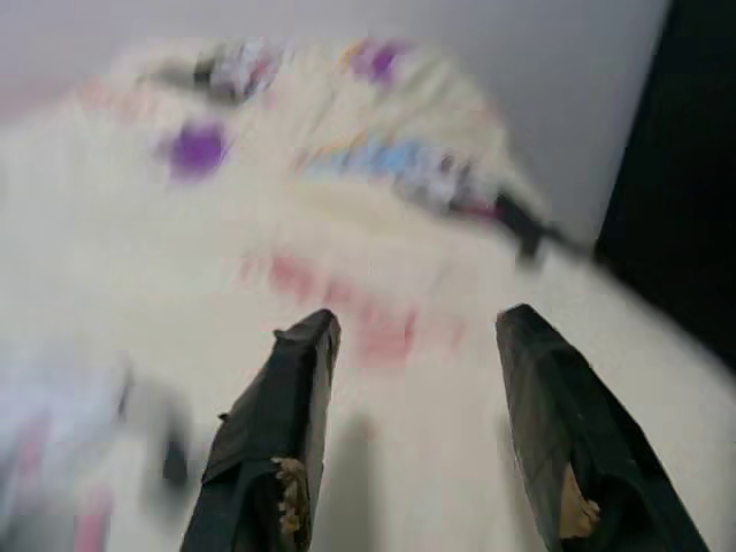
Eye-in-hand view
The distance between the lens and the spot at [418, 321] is 269 millimetres.
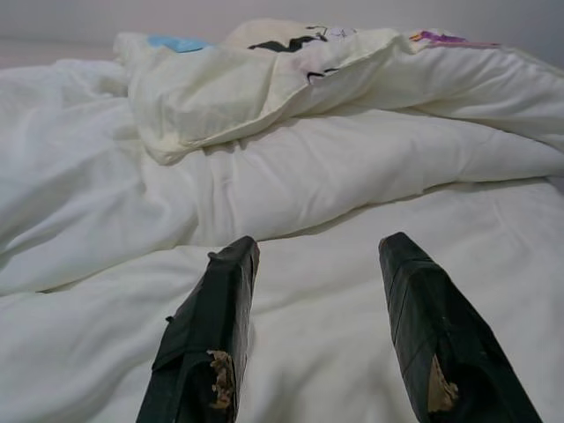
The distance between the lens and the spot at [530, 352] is 211 millimetres.
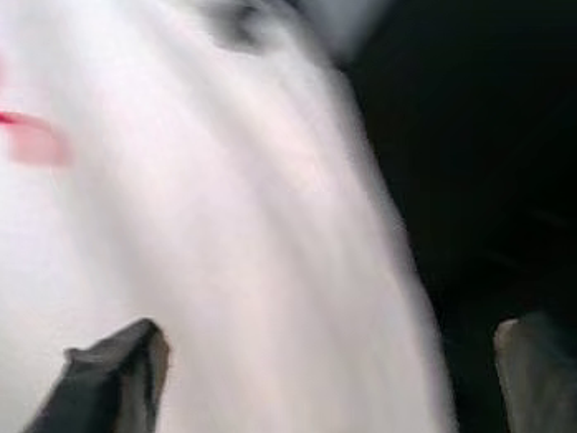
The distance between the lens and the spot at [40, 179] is 159 millimetres.
